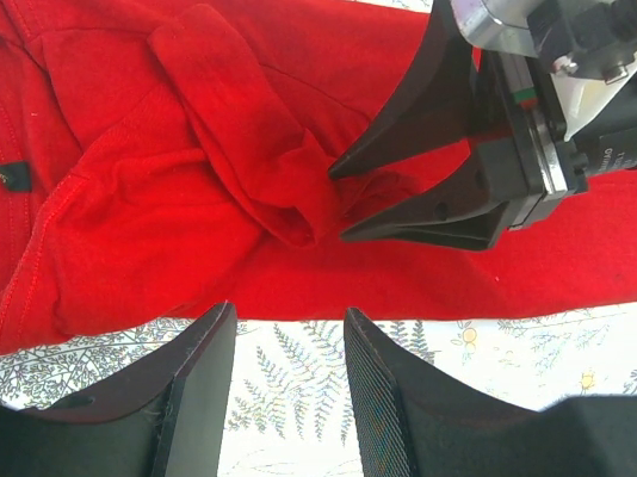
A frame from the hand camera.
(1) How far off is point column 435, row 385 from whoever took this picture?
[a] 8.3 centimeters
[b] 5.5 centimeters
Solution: a
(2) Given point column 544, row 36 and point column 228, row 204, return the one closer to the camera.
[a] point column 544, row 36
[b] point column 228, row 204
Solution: a
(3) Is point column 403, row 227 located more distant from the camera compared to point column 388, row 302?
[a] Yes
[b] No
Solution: b
